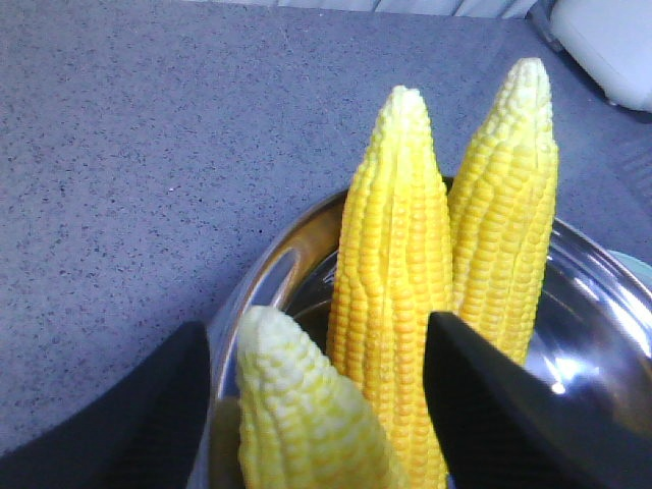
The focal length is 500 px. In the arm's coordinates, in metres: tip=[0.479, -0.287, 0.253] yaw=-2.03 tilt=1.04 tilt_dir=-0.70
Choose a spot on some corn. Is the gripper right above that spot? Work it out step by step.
Corn: at (394, 260)
Spot straight below the gripper: (300, 363)
Error right in the image ≈ 0.045 m
Error up in the image ≈ 0.052 m
Image right, in the arm's axes = (cos(yaw), sin(yaw)) = (cos(-2.03), sin(-2.03)) = (-0.443, -0.896)
Image up, in the arm's axes = (-sin(yaw), cos(yaw)) = (0.896, -0.443)
Move = error right * image right + error up * image up = 0.045 * (-0.443, -0.896) + 0.052 * (0.896, -0.443) = (0.027, -0.063) m
New position = tip + move = (0.479, -0.287) + (0.027, -0.063) = (0.506, -0.350) m
Distance to move = sqrt(0.027^2 + (-0.063)^2) = 0.069 m
Lined up (within 0.02 m)? 0.069 >= 0.02, so no
